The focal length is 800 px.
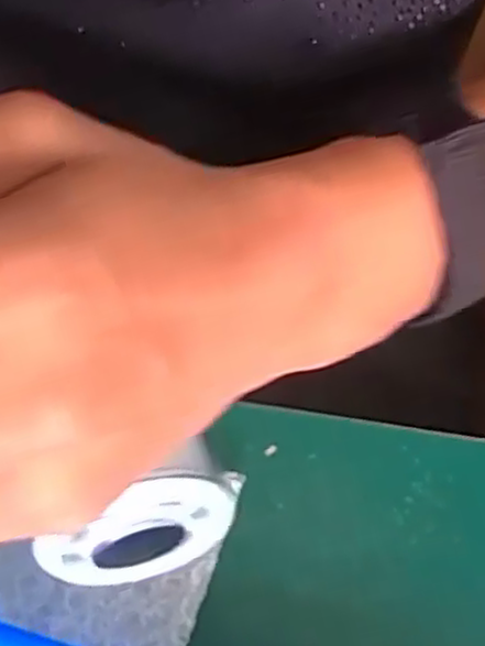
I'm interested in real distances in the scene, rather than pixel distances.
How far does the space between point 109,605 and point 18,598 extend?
0.105 feet

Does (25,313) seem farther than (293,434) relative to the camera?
No

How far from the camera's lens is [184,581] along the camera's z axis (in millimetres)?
277

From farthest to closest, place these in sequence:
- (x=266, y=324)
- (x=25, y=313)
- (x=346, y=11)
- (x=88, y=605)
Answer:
(x=88, y=605) → (x=346, y=11) → (x=266, y=324) → (x=25, y=313)

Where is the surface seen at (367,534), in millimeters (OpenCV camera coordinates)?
(47, 79, 295)

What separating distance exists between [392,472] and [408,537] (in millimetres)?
25

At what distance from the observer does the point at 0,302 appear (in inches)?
5.37

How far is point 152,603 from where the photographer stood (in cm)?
27.4

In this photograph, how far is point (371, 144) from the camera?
0.211 m

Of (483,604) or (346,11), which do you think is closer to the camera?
(346,11)

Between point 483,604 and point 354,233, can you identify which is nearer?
point 354,233

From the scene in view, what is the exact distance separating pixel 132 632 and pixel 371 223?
0.163 m

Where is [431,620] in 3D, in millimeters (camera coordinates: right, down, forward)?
(69, 108, 286)

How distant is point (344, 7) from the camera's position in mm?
232

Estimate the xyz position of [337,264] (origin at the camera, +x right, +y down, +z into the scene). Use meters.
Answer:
(0.023, -0.014, 0.198)

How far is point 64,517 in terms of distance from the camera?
17.1 centimetres

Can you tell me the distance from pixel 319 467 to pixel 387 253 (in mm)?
124

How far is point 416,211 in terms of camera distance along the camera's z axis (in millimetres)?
209

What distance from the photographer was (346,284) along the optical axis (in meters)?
0.202

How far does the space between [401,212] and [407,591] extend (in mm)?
152

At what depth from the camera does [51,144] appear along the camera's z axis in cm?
17.0

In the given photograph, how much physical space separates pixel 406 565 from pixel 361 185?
0.509 feet

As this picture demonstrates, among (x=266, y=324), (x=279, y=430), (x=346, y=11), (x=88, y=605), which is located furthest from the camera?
(x=279, y=430)
